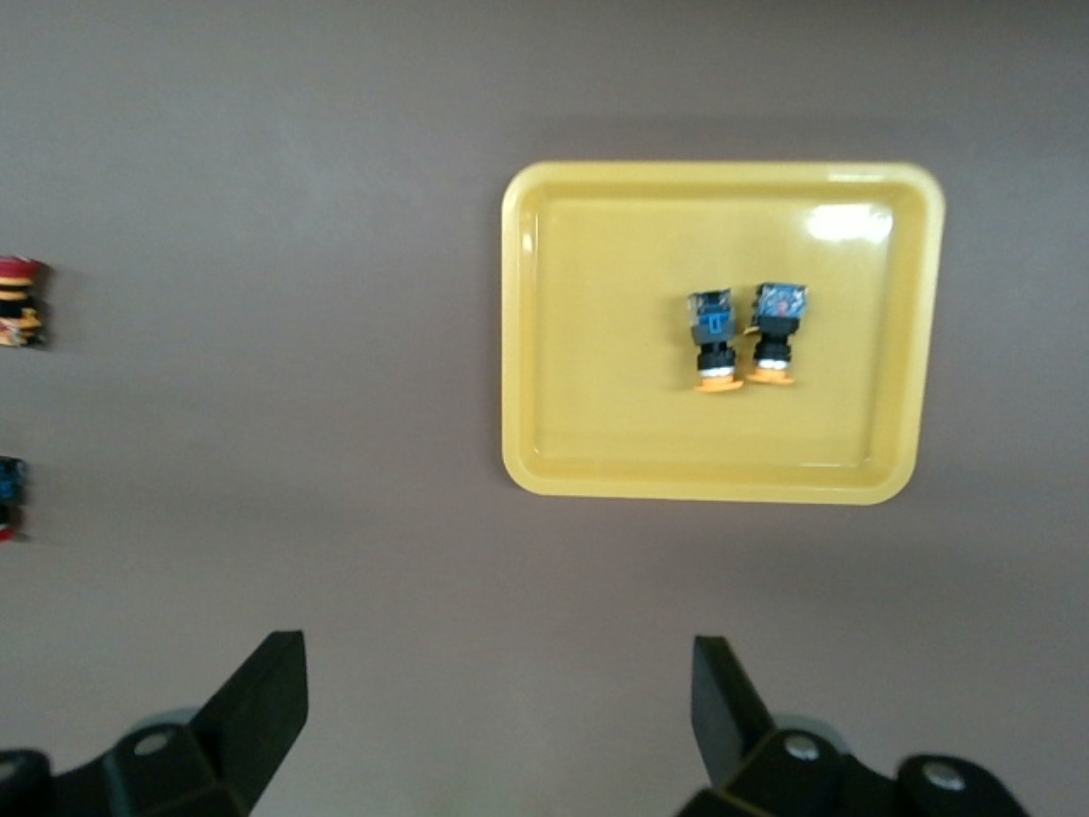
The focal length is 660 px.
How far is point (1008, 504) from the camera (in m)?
0.547
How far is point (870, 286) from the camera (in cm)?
52.8
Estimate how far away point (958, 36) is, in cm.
48.8
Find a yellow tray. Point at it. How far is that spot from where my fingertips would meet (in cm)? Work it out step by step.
Where the fingertips would meet: pixel (505, 651), depth ≈ 16.4 cm
Yellow tray: pixel (562, 307), depth ≈ 54.8 cm
Ahead = object depth - fingertip depth = 54.8 - 16.4 = 38.4 cm
Right of the fingertips ≈ 2.2 cm
Down from the fingertips ≈ -14.6 cm
Straight-line distance = sqrt(ahead^2 + right^2 + down^2) = sqrt(38.4^2 + 2.2^2 + (-14.6)^2) = 41.1 cm
